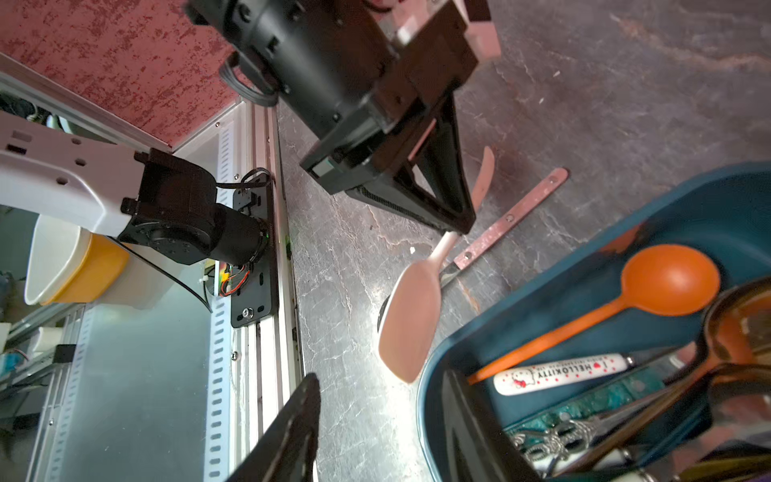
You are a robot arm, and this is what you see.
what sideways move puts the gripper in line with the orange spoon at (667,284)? right by 18.0 cm
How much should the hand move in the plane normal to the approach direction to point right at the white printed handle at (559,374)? right by 12.1 cm, down by 7.3 cm
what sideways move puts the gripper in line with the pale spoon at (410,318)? right by 1.6 cm
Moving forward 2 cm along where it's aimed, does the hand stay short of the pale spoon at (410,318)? yes
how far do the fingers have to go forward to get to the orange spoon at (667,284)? around 7.9 cm
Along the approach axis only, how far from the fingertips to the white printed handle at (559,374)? around 6.4 cm
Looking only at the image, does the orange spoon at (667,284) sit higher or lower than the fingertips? higher
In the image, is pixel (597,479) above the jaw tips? no
